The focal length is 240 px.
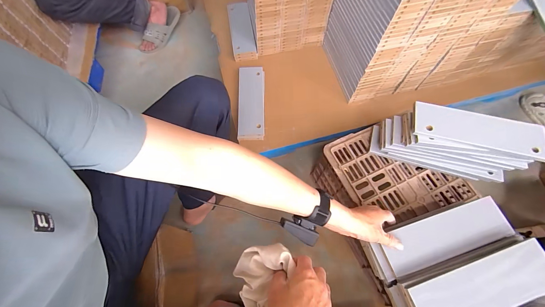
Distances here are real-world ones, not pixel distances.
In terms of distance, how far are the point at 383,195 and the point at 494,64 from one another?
64.1cm

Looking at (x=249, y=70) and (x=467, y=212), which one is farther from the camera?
(x=249, y=70)

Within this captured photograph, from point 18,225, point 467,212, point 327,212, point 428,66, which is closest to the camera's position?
point 18,225

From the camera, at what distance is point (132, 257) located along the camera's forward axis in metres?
0.459

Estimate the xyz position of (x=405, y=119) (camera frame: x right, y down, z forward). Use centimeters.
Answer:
(31.5, -8.1, 57.0)

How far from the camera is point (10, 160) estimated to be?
0.182 m

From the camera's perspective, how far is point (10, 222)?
7.29 inches

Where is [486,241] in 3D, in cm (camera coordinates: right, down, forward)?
(42.8, 17.6, 48.1)

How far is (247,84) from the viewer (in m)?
0.808

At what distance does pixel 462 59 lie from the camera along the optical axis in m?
0.720

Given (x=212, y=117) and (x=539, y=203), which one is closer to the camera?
(x=212, y=117)

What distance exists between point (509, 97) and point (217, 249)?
4.045 ft

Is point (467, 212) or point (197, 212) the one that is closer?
point (467, 212)

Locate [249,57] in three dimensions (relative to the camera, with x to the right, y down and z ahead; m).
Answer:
(-0.082, -0.347, 0.872)

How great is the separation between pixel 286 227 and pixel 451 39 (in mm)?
653

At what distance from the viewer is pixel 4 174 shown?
0.593 feet

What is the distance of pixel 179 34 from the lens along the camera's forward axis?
110.5cm

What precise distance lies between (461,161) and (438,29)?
32.3 centimetres

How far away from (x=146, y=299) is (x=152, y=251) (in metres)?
0.090

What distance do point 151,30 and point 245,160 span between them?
3.208 ft

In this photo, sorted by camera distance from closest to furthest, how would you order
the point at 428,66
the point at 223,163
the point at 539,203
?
the point at 223,163
the point at 428,66
the point at 539,203

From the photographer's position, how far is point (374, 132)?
637 mm

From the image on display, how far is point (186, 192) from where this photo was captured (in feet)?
2.141
